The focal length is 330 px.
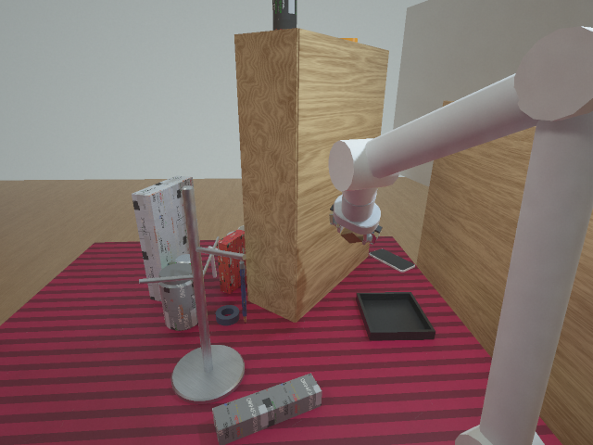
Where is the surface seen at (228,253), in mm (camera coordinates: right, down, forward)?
(-107, 49, 524)

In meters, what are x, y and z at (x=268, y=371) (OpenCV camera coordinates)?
(-0.059, 0.310, 0.696)

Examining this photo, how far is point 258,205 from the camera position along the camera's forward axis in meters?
0.790

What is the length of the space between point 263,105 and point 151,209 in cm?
37.3

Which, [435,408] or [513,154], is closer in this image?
[435,408]

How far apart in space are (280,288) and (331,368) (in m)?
0.223

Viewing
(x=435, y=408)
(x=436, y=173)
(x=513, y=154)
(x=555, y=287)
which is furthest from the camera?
(x=436, y=173)

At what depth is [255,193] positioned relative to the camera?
0.783 m

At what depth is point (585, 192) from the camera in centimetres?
29.6

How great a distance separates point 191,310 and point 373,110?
0.717 meters

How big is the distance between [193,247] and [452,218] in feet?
2.930

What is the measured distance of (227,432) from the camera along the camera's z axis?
1.784 feet

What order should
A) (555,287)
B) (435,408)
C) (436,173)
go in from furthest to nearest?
(436,173) → (435,408) → (555,287)

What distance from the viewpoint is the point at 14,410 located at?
1.990 ft

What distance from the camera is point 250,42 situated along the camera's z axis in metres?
0.664

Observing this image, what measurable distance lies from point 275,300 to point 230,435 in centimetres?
34.7

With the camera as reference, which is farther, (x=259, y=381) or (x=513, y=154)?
(x=513, y=154)

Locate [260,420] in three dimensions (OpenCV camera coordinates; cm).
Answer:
(-6.1, 33.6, 56.7)

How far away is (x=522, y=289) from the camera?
0.342 meters

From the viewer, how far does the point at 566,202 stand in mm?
301

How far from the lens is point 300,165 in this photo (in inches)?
27.52

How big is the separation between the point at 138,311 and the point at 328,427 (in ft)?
1.859
